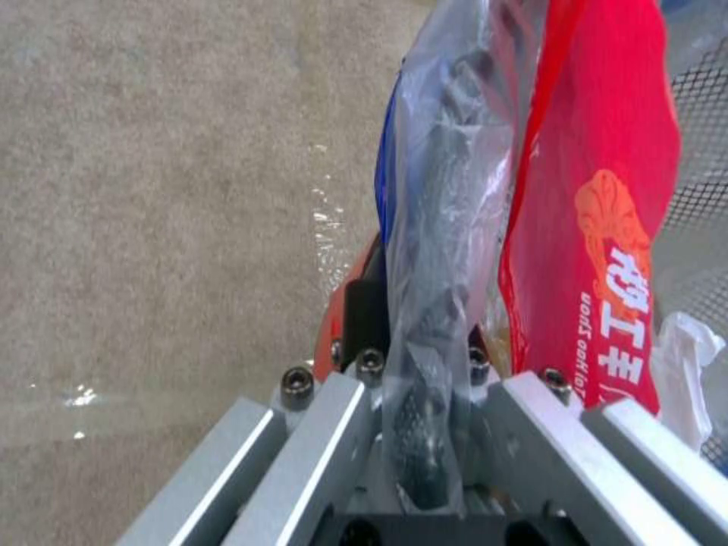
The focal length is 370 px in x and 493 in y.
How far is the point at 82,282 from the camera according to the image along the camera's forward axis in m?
0.39

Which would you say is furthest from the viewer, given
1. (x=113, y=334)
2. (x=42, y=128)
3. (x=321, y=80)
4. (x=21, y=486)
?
(x=321, y=80)

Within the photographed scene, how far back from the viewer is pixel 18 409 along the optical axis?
0.34 metres

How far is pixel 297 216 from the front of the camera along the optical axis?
498 mm

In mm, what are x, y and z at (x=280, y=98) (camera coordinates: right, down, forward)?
(-128, -201, 565)

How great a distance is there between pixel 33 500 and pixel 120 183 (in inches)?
10.22

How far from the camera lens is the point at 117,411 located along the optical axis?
358 millimetres

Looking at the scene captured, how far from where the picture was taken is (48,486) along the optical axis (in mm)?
324

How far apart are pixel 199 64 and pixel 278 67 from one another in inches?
4.61

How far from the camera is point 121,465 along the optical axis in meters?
0.34

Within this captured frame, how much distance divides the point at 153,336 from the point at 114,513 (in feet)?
0.42

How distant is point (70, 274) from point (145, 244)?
2.92 inches

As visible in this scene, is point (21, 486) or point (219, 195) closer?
point (21, 486)

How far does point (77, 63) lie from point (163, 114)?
0.12m

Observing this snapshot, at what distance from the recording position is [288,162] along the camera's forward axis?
526 millimetres

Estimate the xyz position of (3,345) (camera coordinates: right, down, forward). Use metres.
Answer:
(-0.344, 0.052, 0.349)

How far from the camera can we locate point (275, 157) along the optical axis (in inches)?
20.57

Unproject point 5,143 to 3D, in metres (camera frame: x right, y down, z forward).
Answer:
(-0.408, -0.110, 0.417)

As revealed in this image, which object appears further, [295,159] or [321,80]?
[321,80]

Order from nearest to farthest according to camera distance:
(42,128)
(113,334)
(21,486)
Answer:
(21,486) → (113,334) → (42,128)

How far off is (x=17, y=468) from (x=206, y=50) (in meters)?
0.45

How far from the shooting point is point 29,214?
397 mm
